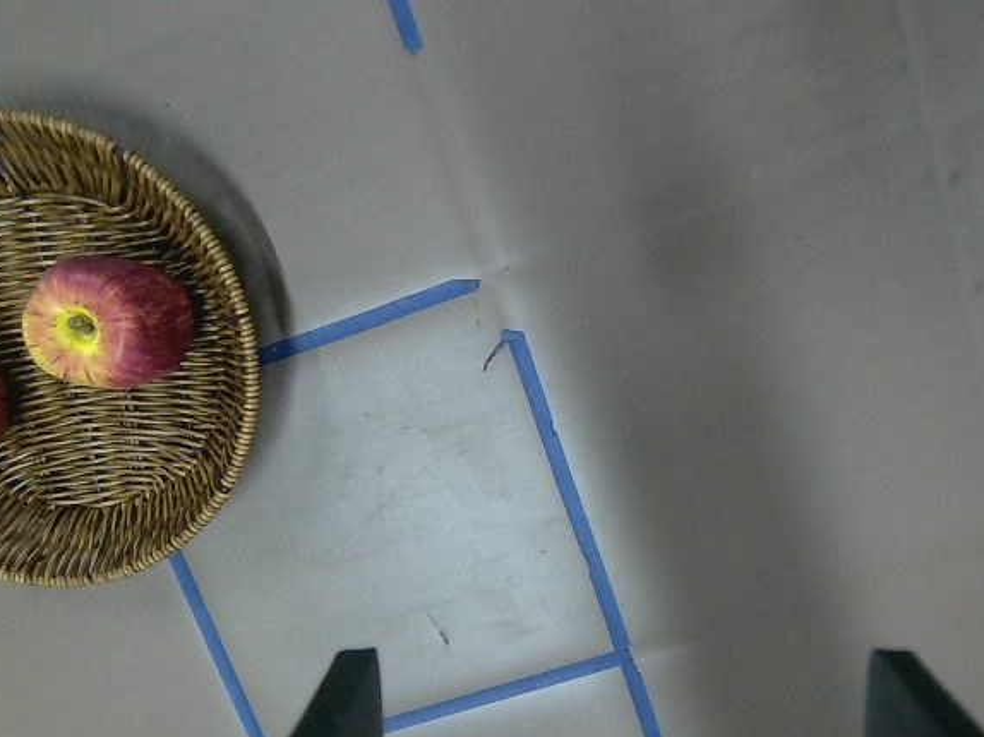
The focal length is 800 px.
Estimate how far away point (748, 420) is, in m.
0.44
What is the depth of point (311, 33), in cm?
40.7
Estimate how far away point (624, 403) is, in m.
0.44
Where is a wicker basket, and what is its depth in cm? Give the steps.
Pixel: (108, 479)
Opposite edges: (123, 149), (123, 575)
Span in the image = 575 - 149 = 426 px
Actual span ≈ 21.9 cm
Depth = focal length · actual span / span in the image = 800 · 21.9 / 426 = 41.1 cm
